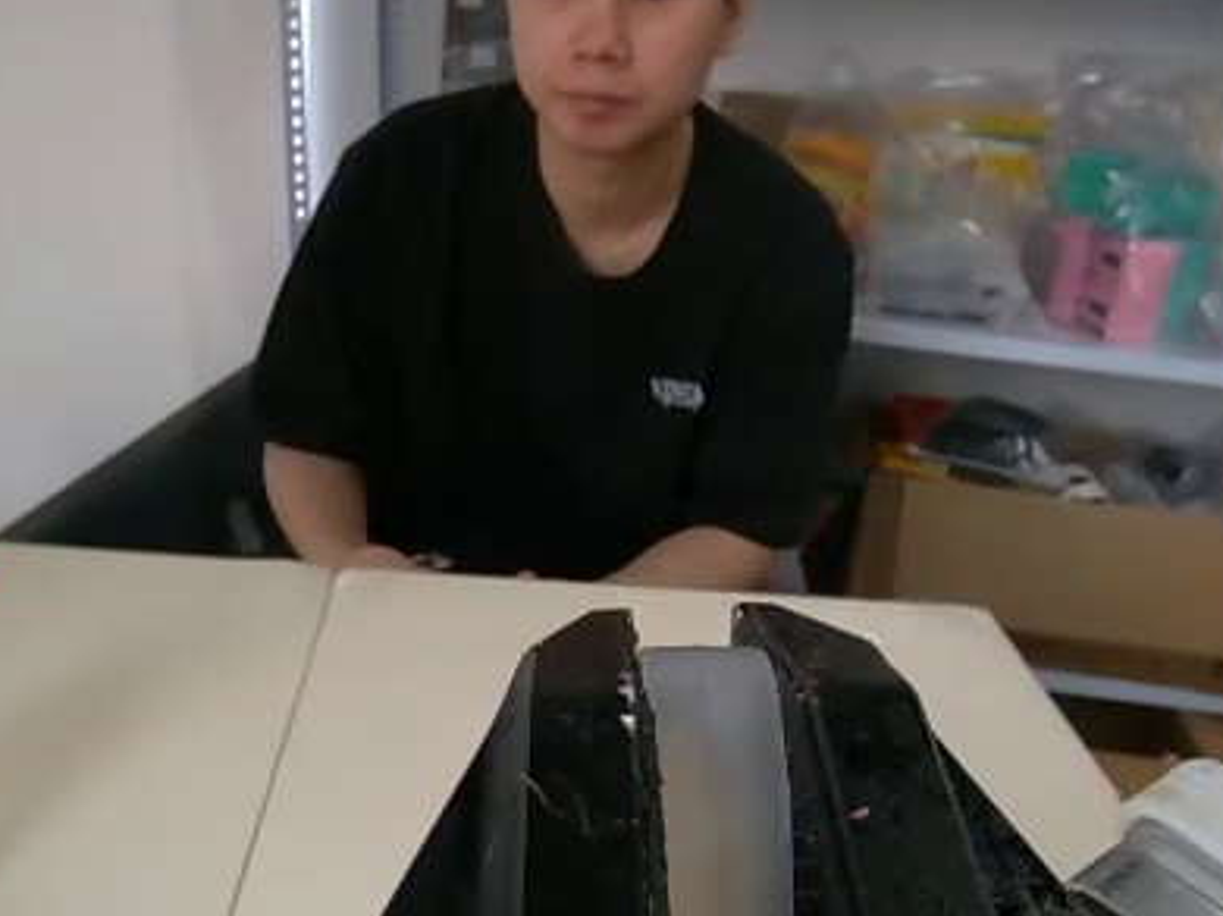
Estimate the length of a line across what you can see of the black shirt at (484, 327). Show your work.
Physical size ~ 45.2 cm
Endpoints: (276, 304), (837, 367)
Apparent size = sqrt((837 - 276)**2 + (367 - 304)**2) = 565 px
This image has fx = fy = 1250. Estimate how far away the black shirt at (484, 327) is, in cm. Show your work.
Distance from the camera = focal length * physical size / apparent size = 1250 * 45.2 / 565 = 100.0 cm
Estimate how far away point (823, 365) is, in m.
0.999
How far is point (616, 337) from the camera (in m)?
0.966
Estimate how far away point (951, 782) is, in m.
0.076
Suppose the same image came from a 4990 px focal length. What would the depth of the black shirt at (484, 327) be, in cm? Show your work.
Distance from the camera = focal length * physical size / apparent size = 4990 * 45.2 / 565 = 399.2 cm
